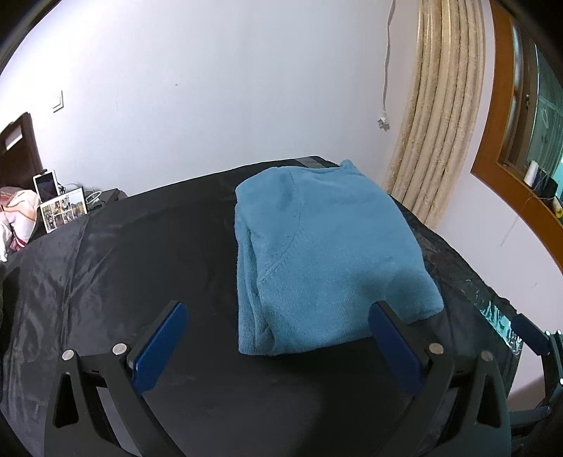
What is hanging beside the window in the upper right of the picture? It is a beige curtain hanging in vertical folds.
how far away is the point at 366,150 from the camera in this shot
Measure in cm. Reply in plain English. Its depth is about 97.9 cm.
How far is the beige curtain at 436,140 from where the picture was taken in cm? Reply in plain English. Roughly 70.8 cm from the viewpoint.
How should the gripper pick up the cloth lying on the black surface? Pinch an edge gently and lift slowly.
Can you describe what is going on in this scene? A piece of soft fabric lies partly folded on a wide black surface, with robot gripper fingers at the bottom of the view. Behind it are a plain pale wall, a hanging curtain and a wood-framed window. A few small items sit near the far left edge of the black surface.
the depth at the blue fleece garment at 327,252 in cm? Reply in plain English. That's 24.9 cm.
